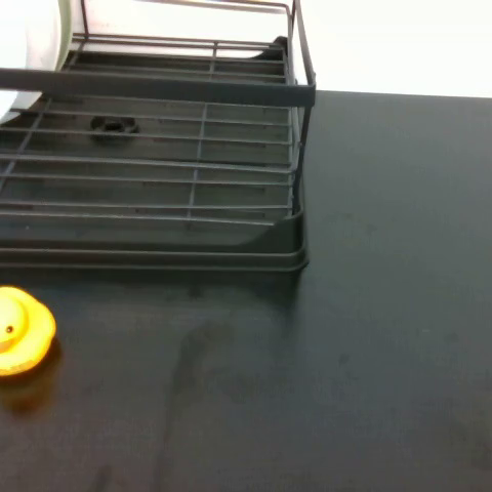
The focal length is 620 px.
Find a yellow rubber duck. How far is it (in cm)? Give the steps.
Location: (28, 325)
Endpoints: (27, 294), (27, 370)
Size in pixels = 370 - 294 = 76 px
True size: about 4.2 cm
Distance from the camera = focal length * true size / size in pixels = 620 * 4.2 / 76 = 34.3 cm
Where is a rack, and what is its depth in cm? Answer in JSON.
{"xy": [156, 156], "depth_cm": 49.3}
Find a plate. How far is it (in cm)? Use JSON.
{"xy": [39, 50], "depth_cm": 45.3}
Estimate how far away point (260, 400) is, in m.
0.35
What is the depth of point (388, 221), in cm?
47.7
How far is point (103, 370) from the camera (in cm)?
34.8
